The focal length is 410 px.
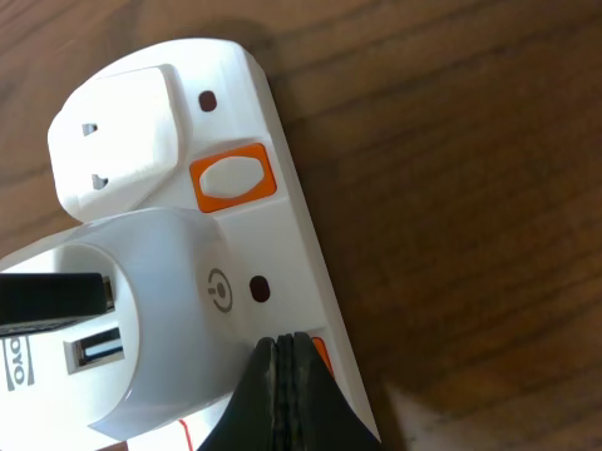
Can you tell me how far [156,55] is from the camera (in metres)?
0.117

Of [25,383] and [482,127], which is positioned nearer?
[25,383]

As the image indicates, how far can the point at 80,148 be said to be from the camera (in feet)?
0.394

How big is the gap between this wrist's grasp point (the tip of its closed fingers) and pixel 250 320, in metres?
0.013

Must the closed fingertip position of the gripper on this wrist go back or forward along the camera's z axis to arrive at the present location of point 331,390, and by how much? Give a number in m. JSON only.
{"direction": "back", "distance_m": 0.025}

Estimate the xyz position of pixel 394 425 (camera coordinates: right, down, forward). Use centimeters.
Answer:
(2.6, 5.5, 11.5)

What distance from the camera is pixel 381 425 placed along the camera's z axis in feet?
0.379

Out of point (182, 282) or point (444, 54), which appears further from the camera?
point (444, 54)

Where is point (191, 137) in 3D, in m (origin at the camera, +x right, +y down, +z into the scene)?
(-0.031, -0.025, 0.111)

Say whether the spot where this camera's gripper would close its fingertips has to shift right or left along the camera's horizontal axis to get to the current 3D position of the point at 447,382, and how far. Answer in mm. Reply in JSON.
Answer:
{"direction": "right", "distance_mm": 46}

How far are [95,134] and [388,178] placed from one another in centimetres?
8.9

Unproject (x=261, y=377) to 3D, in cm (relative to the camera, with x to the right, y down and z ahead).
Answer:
(-0.7, 2.8, 7.4)

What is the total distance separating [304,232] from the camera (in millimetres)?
111

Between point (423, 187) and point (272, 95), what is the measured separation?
2.23 inches

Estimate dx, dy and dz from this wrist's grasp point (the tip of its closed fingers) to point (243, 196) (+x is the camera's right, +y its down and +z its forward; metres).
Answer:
(-0.008, -0.042, 0.014)

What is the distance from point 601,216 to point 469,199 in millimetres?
30

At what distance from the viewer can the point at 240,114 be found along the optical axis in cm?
11.3

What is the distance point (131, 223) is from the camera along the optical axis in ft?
0.266

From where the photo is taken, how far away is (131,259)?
7.6 cm

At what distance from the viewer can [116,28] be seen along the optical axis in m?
0.158

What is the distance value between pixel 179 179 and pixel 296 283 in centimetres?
4.3

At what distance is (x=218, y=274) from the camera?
0.280ft

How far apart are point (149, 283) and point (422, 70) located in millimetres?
96

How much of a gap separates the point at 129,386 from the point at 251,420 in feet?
0.089

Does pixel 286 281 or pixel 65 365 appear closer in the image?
pixel 65 365
